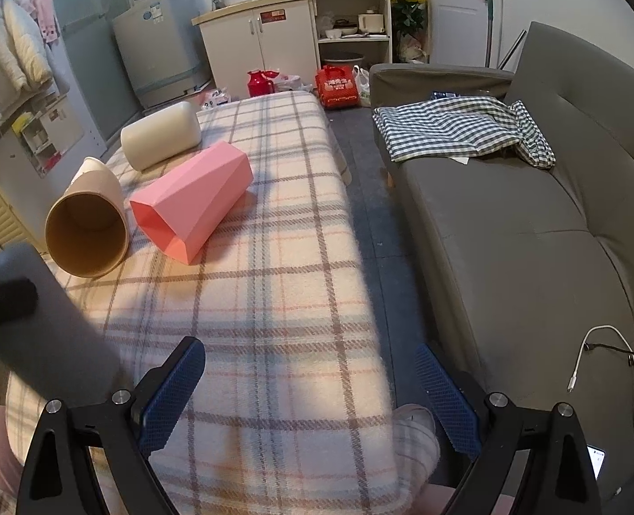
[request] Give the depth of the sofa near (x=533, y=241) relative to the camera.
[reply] 42 centimeters
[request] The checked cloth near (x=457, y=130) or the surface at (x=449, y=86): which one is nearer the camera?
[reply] the checked cloth near (x=457, y=130)
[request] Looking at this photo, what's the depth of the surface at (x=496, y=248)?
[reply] 42 centimeters
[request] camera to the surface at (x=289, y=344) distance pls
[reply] 16 centimeters
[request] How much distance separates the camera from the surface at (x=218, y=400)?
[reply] 14 centimeters
